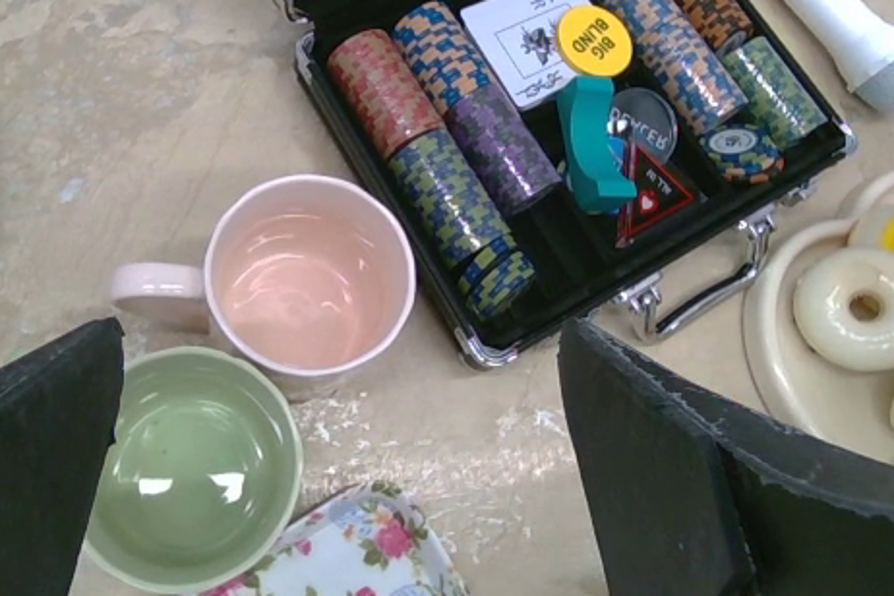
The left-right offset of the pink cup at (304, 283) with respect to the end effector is 3.0 cm to the left.
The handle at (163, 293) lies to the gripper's left.
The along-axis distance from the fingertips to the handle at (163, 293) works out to 9.8 cm.
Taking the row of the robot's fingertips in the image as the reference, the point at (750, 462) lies below it.
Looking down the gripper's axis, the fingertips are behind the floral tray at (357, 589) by 2.2 cm.
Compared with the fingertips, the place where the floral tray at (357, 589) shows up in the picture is lower.
